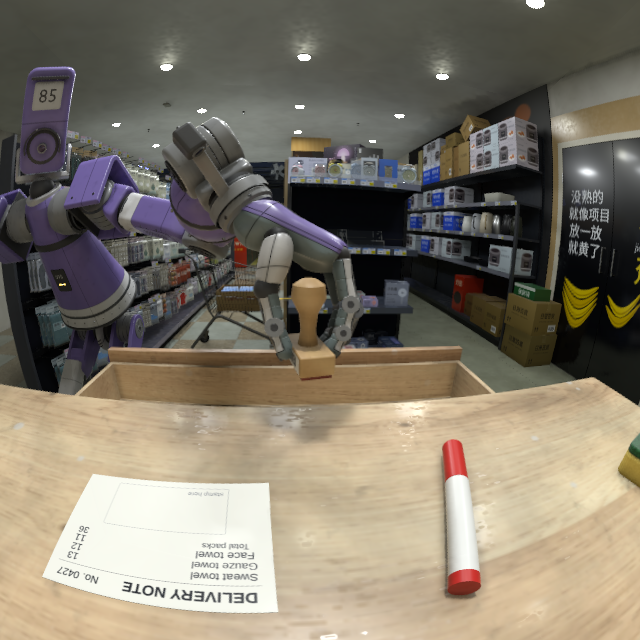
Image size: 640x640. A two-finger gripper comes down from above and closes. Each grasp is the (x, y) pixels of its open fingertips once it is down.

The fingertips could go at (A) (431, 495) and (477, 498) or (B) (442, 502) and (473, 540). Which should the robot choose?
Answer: A

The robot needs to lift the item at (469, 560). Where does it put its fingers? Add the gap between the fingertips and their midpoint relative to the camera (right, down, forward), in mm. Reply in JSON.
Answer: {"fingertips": [[428, 508], [482, 510]], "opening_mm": 40, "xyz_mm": [94, 131, 179]}

